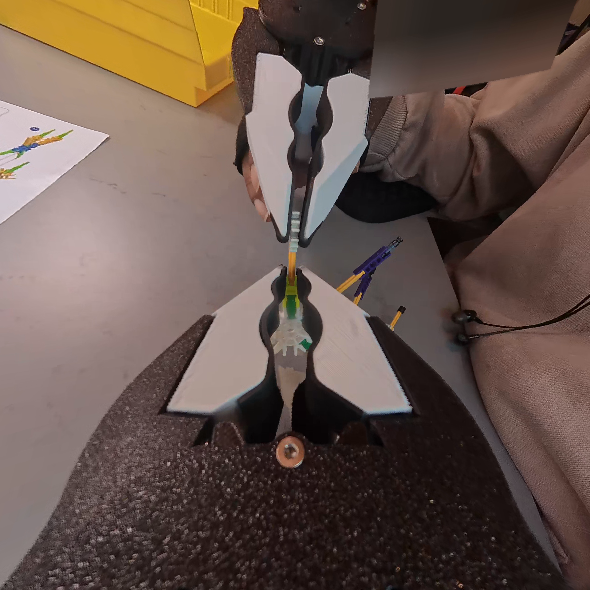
**Compute the depth of the surface at (268, 431) in camera coordinates. (Unit: m) Round it. Format: JSON**
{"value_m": 0.15}

**Compute the depth of the surface at (505, 355) in camera coordinates. (Unit: m) Round it. Format: JSON**
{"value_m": 0.20}

**Compute the depth of the surface at (226, 351) in camera coordinates. (Unit: m) Round it. Format: JSON**
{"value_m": 0.08}

**Compute the depth of the surface at (180, 379) in camera coordinates. (Unit: m) Round it. Format: JSON**
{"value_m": 0.07}

**Compute the depth of the surface at (263, 421) in camera coordinates. (Unit: m) Round it. Format: JSON**
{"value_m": 0.16}

**Compute the depth of the surface at (549, 282) in camera coordinates. (Unit: m) Round it. Format: JSON**
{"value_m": 0.20}

**The surface at (553, 269) is how far from the camera? (Unit: m) Round it. Format: JSON**
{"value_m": 0.19}

**Can you measure the surface at (263, 421) to the surface at (226, 351)? (Unit: m) Round it. Format: JSON**
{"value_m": 0.10}

